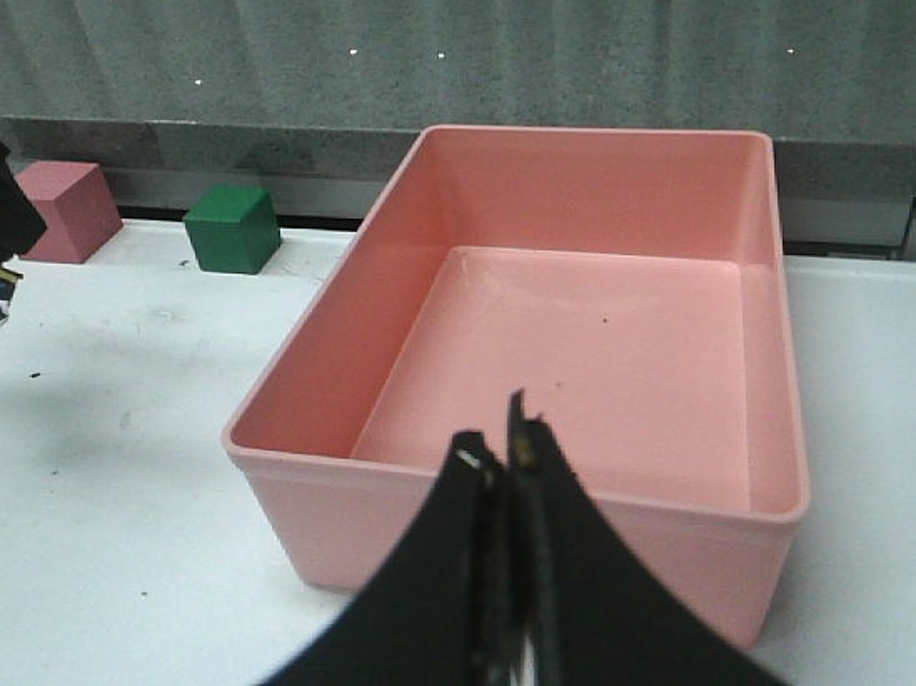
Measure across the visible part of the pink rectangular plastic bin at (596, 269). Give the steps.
True size ~ 23.5 cm
Edge pixels: (299, 325), (796, 396)
Size in pixels = sqrt((796 - 299)**2 + (396 - 325)**2) = 502 px
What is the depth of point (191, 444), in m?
0.49
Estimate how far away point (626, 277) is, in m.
0.59
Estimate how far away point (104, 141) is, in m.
0.68
